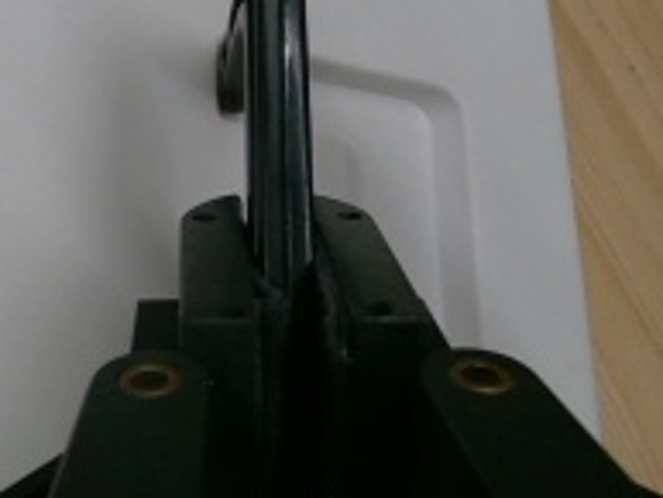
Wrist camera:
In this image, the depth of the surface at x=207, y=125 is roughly 182 mm.
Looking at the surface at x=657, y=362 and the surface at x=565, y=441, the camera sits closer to the surface at x=565, y=441.
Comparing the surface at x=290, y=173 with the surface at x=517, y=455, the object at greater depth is the surface at x=290, y=173.
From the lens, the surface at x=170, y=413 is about 65 mm away.
